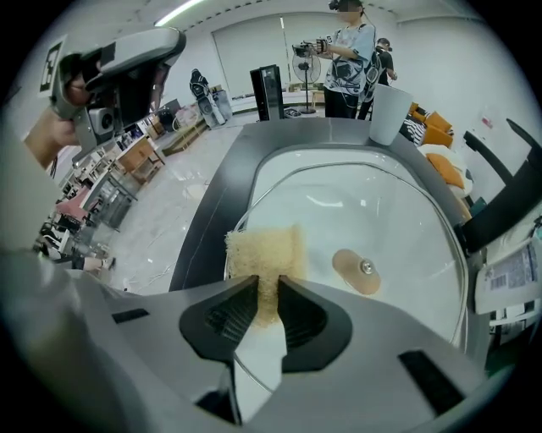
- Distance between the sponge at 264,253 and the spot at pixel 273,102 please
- around 2554 mm
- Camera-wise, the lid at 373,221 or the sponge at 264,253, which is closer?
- the sponge
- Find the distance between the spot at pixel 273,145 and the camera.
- around 249 mm
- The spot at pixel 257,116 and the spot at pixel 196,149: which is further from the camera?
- the spot at pixel 257,116
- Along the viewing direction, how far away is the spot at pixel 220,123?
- around 2815 mm
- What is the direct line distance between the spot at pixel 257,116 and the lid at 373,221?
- around 3696 mm
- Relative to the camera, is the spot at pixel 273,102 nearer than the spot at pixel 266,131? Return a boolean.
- false
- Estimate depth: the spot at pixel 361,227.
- around 147 mm
